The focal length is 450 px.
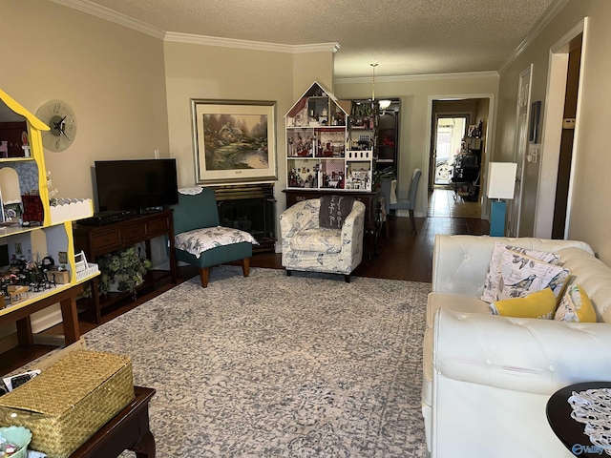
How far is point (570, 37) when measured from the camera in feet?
11.3

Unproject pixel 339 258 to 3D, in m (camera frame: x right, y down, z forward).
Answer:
(0.34, 0.29, 4.48)

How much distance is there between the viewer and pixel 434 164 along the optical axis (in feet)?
42.0

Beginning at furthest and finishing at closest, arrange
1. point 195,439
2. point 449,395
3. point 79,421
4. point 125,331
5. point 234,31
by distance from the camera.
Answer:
1. point 234,31
2. point 125,331
3. point 195,439
4. point 449,395
5. point 79,421

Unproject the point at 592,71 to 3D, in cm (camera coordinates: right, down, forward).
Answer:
(187, -103, 292)

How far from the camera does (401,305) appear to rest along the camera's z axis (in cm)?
391

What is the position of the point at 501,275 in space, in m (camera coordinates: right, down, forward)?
(1.11, 0.26, 2.55)

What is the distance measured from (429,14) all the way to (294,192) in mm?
2439

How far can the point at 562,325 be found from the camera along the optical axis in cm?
155

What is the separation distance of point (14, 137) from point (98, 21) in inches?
70.5

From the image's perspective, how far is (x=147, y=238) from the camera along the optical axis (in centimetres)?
423

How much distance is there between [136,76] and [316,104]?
80.1 inches

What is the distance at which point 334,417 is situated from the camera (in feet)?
7.64

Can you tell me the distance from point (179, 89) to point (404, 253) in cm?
336

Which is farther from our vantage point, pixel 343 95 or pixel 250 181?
pixel 343 95

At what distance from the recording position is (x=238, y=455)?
2.05 meters

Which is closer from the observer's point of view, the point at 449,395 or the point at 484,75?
the point at 449,395

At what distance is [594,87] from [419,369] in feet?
6.95

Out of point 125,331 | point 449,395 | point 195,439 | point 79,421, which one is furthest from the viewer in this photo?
point 125,331

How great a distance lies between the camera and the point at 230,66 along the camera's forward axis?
17.4ft

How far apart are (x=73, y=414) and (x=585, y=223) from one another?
302 cm

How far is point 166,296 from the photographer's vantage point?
167 inches

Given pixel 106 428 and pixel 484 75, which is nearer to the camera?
pixel 106 428
